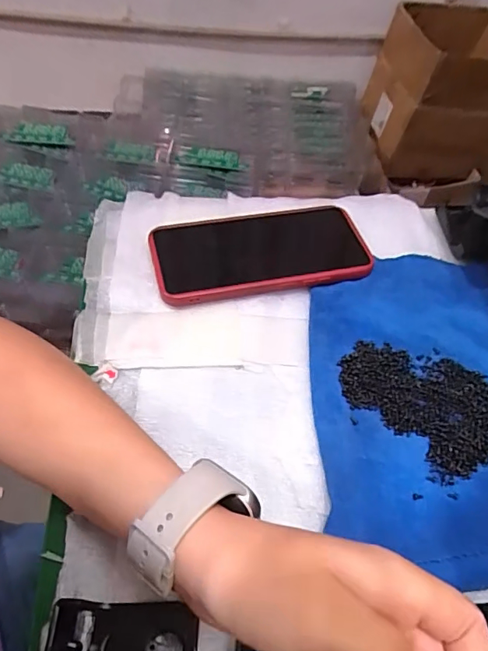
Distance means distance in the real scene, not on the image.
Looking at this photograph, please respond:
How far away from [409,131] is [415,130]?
3.9cm

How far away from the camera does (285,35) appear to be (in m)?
1.46

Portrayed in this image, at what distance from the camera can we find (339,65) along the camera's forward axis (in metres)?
1.50

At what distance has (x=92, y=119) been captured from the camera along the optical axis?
0.94m

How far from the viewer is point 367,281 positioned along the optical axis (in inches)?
14.82

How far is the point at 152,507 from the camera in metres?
0.19

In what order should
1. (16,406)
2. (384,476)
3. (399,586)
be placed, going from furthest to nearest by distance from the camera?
(384,476) → (16,406) → (399,586)

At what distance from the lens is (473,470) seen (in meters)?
0.29

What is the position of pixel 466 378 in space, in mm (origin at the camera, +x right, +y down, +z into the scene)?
(153, 37, 329)

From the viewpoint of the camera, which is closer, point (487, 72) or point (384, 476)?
point (384, 476)

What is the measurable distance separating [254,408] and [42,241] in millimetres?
578

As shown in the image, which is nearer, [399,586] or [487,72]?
[399,586]

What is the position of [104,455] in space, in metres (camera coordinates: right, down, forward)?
(-0.064, 0.060, 0.218)

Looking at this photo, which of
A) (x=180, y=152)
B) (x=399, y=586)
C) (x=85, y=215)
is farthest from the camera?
(x=180, y=152)

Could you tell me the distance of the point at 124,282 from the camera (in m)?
0.37

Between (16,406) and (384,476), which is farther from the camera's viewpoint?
(384,476)

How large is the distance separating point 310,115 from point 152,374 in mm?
1326

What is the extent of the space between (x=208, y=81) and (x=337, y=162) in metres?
0.45

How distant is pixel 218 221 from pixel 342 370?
160mm

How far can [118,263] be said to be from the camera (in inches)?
15.03

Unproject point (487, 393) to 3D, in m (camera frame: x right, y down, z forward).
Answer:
(0.164, 0.046, 0.321)

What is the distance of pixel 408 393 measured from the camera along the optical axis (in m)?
0.32

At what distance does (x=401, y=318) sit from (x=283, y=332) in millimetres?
88
